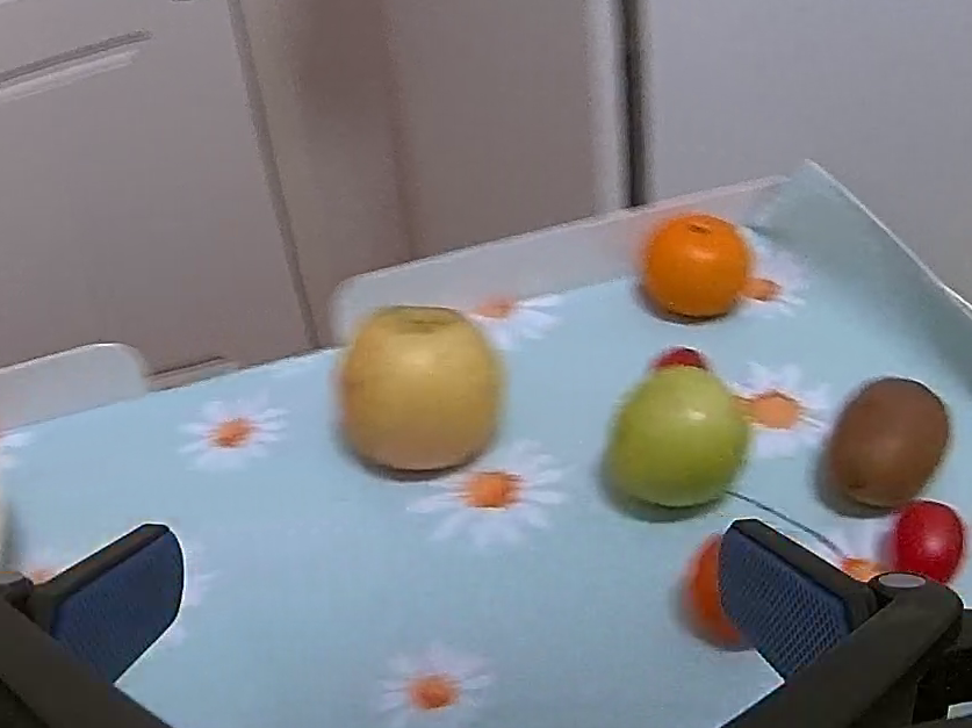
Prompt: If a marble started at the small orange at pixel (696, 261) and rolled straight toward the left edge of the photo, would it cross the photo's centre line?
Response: yes

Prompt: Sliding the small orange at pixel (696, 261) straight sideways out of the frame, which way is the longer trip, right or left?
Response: left

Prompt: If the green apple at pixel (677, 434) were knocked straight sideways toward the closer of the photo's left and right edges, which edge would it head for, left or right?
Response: right

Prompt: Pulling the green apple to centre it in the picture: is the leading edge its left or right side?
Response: left

